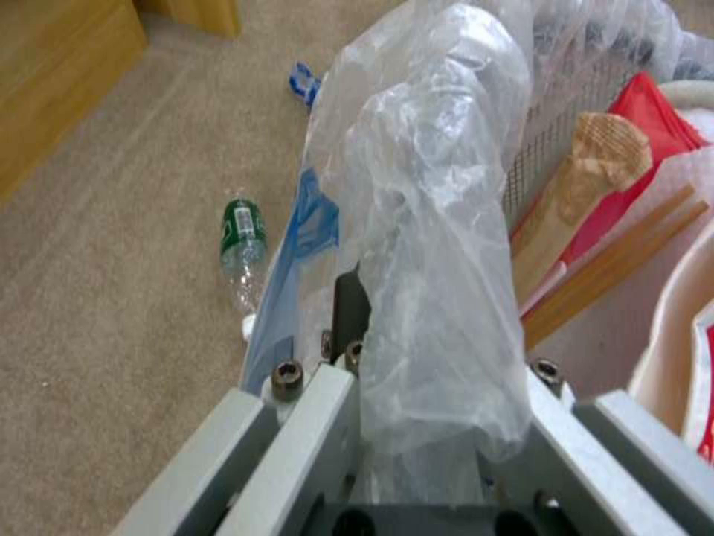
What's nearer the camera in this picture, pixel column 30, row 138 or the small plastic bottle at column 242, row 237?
The small plastic bottle at column 242, row 237, I think.

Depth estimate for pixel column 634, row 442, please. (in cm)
Maybe 7.2 centimetres.

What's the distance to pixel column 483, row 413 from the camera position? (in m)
Roughly 0.078 metres.

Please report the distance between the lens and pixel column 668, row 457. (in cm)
Depth: 6.8 centimetres.

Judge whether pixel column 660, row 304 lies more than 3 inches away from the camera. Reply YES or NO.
YES

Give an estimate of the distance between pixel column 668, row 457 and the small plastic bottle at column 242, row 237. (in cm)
It's about 44.8 centimetres.

